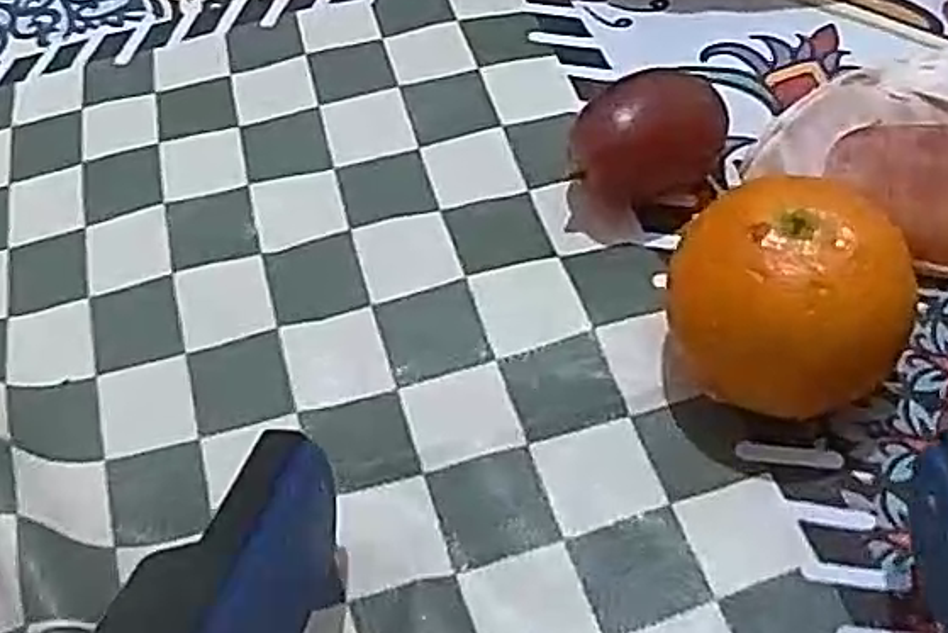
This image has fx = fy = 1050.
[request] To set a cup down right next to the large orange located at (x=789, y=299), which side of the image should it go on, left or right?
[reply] Right
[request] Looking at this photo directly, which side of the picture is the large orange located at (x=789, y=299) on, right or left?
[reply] Right
